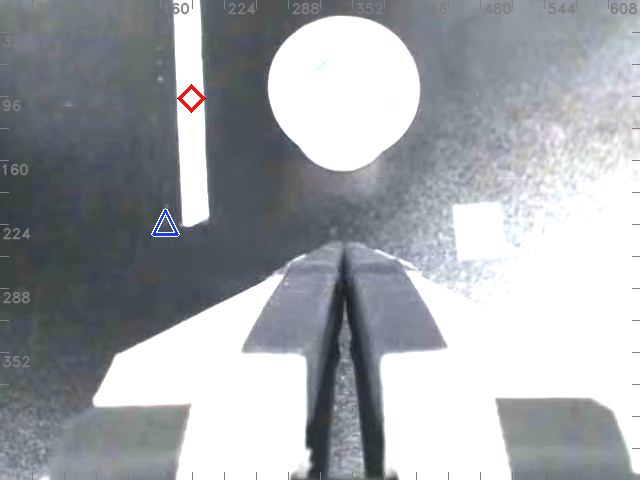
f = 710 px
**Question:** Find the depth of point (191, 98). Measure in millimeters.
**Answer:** 265

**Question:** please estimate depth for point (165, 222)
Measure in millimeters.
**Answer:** 258

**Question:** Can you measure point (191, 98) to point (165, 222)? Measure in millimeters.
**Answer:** 48

